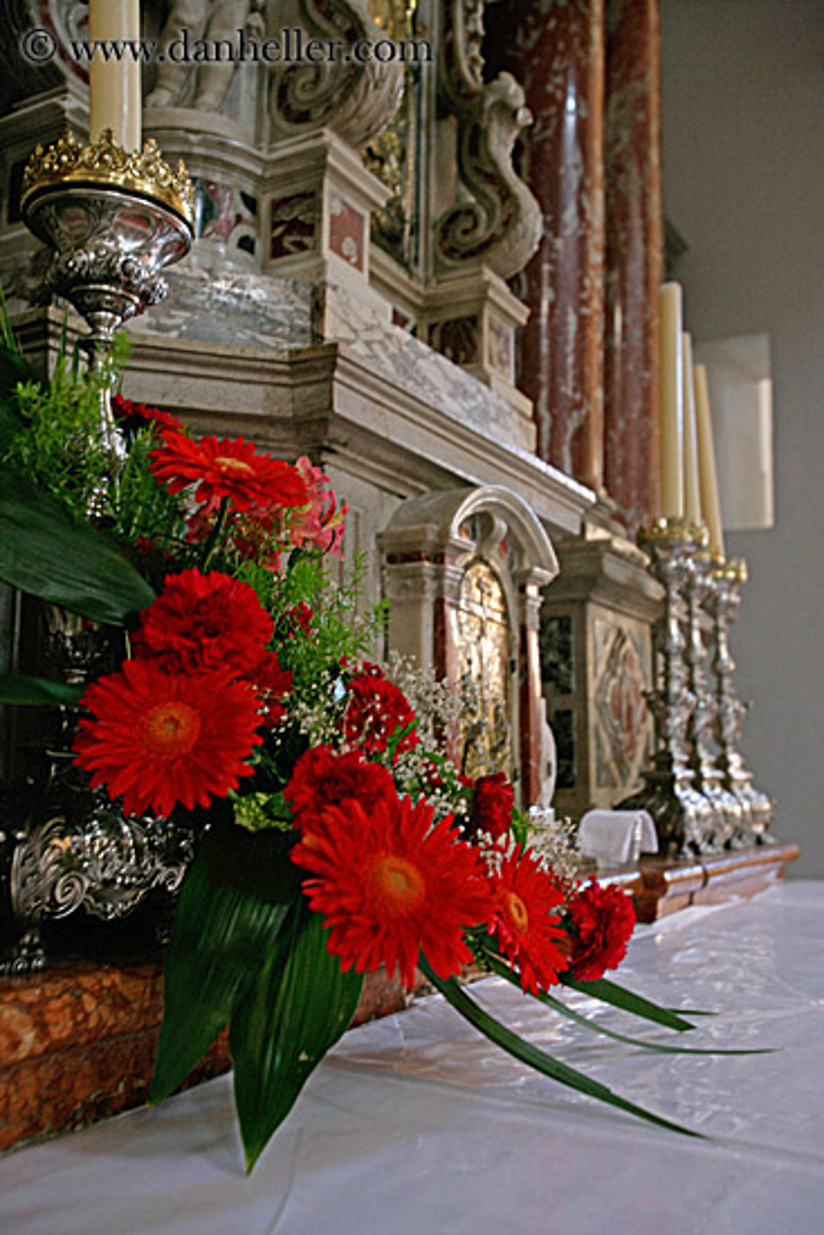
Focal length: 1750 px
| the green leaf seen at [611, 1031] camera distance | 1.457 metres |
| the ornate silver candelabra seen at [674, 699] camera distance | 2.559 metres |
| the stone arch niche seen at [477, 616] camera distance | 2.226 metres |
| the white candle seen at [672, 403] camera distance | 2.531 metres |
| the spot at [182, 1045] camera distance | 1.236 metres |
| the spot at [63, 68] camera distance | 2.142 metres |
